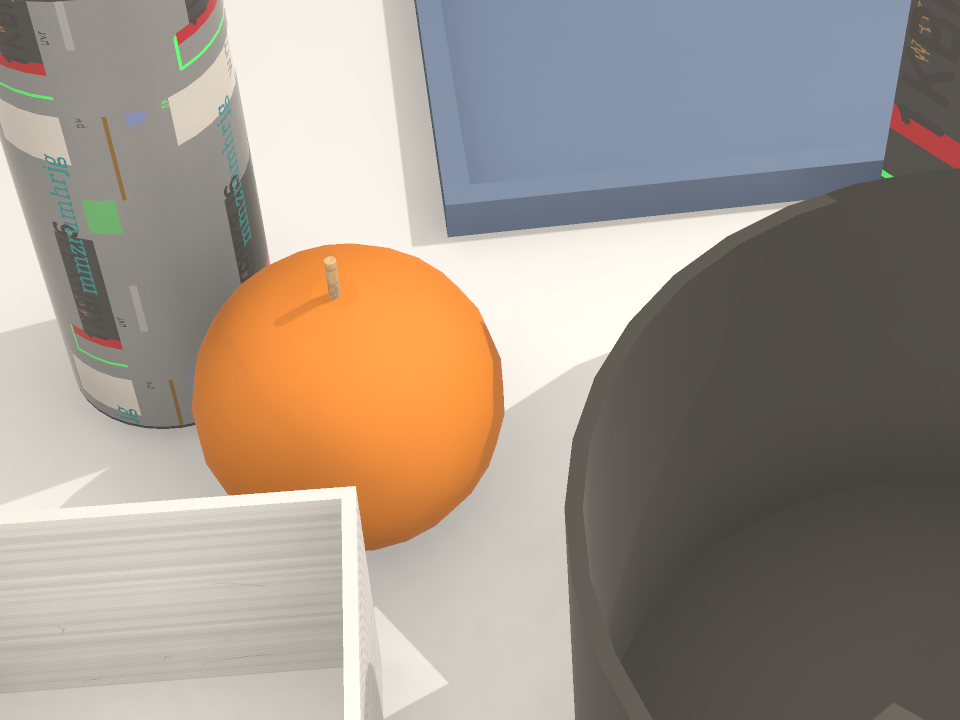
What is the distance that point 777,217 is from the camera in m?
0.331

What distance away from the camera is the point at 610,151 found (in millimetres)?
486

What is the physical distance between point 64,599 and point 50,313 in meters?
0.126

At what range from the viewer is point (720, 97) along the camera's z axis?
50.1 cm

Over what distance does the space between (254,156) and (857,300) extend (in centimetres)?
20.5

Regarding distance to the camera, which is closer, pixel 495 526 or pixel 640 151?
pixel 495 526

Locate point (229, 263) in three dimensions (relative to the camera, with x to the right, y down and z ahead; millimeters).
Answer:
(-57, -22, 395)

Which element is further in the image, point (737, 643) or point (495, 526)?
point (495, 526)

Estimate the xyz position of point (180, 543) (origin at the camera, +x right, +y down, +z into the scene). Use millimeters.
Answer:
(-59, 36, 339)

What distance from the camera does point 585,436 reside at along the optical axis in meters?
0.295

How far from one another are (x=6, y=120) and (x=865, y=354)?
187 mm

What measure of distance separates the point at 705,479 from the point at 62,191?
149 millimetres

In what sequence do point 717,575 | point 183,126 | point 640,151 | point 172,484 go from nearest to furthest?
point 183,126 < point 717,575 < point 172,484 < point 640,151

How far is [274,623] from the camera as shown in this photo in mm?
360

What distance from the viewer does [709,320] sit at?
33.3 centimetres

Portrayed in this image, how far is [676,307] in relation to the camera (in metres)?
0.321

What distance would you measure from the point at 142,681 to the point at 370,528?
0.196 ft

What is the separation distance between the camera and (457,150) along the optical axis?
476 mm

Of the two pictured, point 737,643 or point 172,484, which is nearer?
point 737,643

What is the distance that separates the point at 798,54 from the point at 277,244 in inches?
6.54

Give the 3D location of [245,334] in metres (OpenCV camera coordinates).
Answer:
(-0.049, -0.005, 0.365)

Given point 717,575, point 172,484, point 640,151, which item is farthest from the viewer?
point 640,151

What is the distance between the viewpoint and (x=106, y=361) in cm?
40.7
